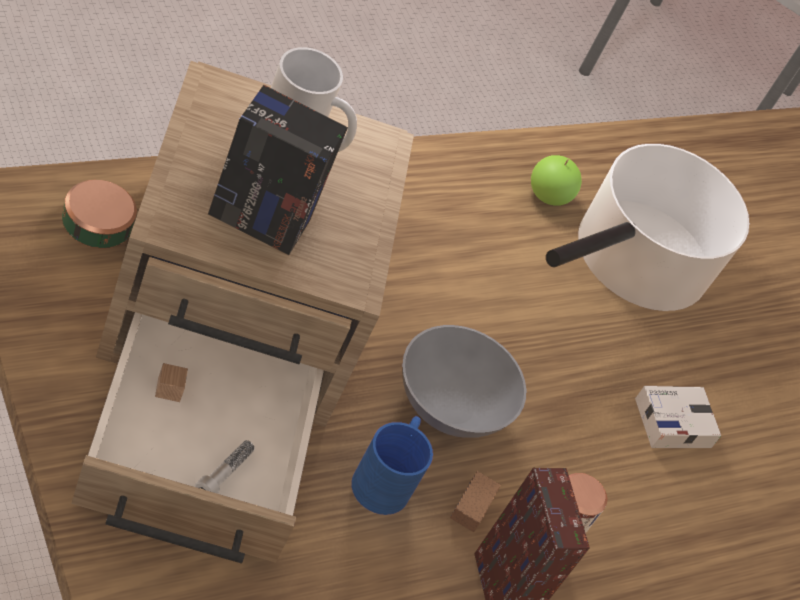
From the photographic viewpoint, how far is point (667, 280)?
2081 mm

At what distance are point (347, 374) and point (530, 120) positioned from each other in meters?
1.76

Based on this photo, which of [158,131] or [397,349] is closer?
[397,349]

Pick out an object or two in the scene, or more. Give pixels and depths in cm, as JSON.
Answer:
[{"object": "cube", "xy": [171, 382], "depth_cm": 175.4}]

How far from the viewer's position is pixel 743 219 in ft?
7.00

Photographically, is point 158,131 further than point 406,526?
Yes

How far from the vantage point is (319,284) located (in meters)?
1.69

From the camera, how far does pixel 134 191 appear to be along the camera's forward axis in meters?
1.98

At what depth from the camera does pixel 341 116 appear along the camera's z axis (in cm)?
186.0

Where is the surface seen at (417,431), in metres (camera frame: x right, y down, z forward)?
(0.019, 0.146, 1.773)

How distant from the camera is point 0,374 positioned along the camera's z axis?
176.5 centimetres

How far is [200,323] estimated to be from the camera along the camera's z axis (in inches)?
67.58

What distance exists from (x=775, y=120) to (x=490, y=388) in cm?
81.3

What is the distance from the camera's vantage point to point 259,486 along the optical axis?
1.74m

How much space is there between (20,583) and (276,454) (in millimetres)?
806

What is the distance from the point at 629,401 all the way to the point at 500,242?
278 millimetres

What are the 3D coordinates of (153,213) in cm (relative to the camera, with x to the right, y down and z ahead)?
(-25.9, -9.1, 167.8)

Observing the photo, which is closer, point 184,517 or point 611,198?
point 184,517
